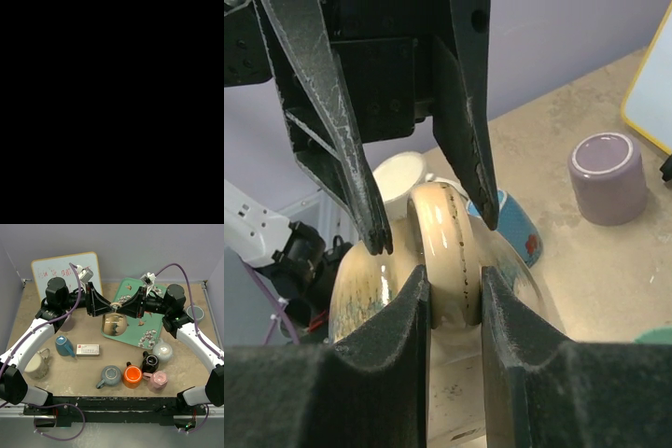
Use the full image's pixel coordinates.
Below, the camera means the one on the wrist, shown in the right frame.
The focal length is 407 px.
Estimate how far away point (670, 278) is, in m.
0.445
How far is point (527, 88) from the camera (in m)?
0.759
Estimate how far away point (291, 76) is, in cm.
16.8
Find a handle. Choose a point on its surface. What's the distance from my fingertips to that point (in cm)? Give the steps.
Where the fingertips would meet: at (457, 272), depth ≈ 15.0 cm
Handle: at (441, 234), depth ≈ 12.9 cm
Ahead = object depth - fingertip depth = 12.9 - 15.0 = -2.1 cm
Right of the fingertips ≈ -0.5 cm
Down from the fingertips ≈ -1.4 cm
Distance = √(ahead² + right² + down²) = √((-2.1)² + (-0.5)² + (-1.4)²) = 2.6 cm
